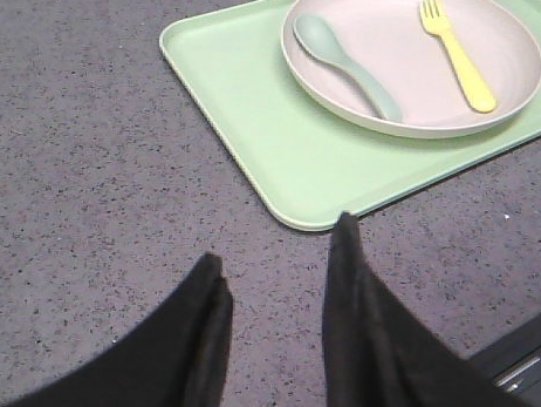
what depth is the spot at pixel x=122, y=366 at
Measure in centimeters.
7.8 centimetres from the camera.
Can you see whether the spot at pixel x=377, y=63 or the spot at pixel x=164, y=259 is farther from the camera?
The spot at pixel x=377, y=63 is the more distant one.
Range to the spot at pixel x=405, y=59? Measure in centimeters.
That's 51.3 centimetres.
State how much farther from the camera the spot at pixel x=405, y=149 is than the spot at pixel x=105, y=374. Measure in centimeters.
The spot at pixel x=405, y=149 sits 36.4 centimetres further back.
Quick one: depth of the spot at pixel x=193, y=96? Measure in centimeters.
Estimated at 46.1 centimetres.
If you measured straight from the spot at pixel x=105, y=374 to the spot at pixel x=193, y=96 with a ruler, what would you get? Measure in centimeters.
It's about 40.2 centimetres.
